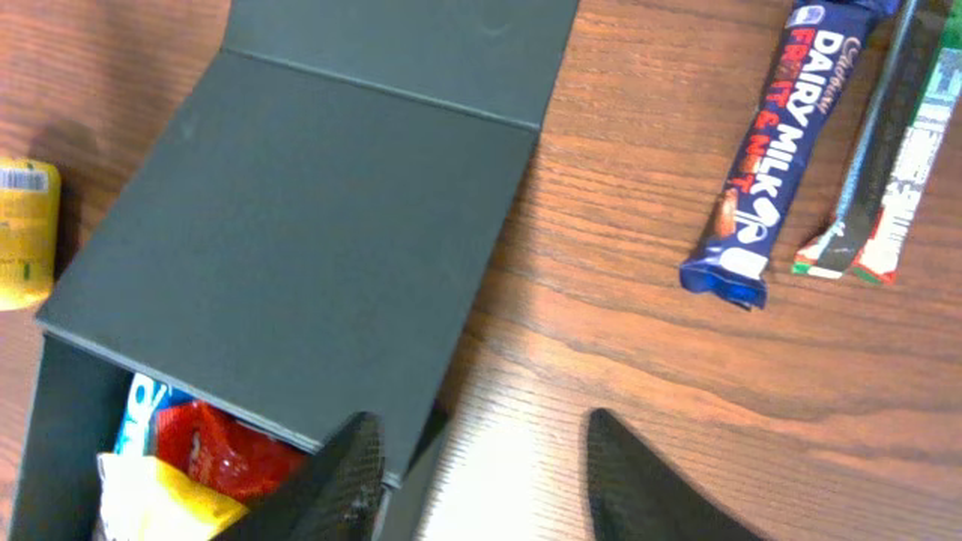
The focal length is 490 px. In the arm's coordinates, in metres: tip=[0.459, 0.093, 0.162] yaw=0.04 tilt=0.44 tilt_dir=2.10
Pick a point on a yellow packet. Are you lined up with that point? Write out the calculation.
Yellow packet: at (27, 178)
Going straight down, the gripper lands at: (547, 319)
Error right in the image ≈ -0.312 m
Error up in the image ≈ 0.080 m
Image right, in the arm's axes = (cos(yaw), sin(yaw)) = (cos(0.04), sin(0.04)) = (0.999, 0.040)
Image up, in the arm's axes = (-sin(yaw), cos(yaw)) = (-0.040, 0.999)
Move = error right * image right + error up * image up = -0.312 * (0.999, 0.040) + 0.080 * (-0.040, 0.999) = (-0.315, 0.067) m
New position = tip + move = (0.459, 0.093) + (-0.315, 0.067) = (0.144, 0.160) m
Distance to move = sqrt((-0.315)^2 + 0.067^2) = 0.322 m
Lined up (within 0.02 m)? 0.322 >= 0.02, so no
